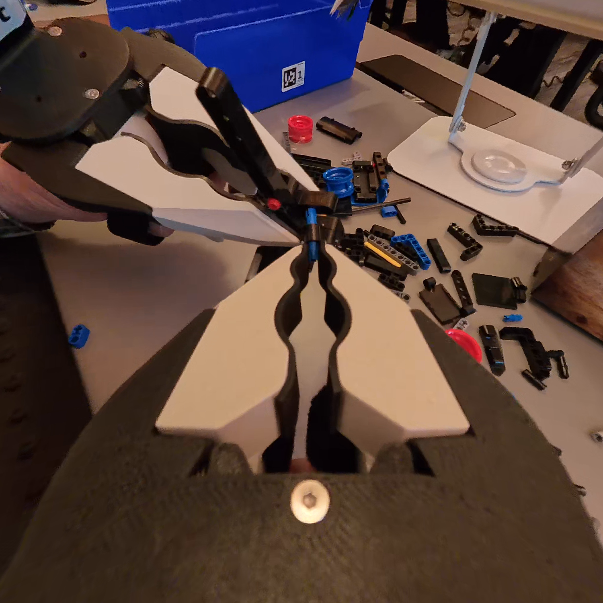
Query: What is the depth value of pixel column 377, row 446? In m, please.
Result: 0.071
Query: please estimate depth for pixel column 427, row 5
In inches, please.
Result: 70.3
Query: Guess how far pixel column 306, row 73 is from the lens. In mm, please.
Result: 427
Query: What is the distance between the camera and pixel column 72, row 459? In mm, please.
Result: 62
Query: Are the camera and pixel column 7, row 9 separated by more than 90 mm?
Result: Yes
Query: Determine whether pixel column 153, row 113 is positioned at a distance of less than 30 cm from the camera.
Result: Yes
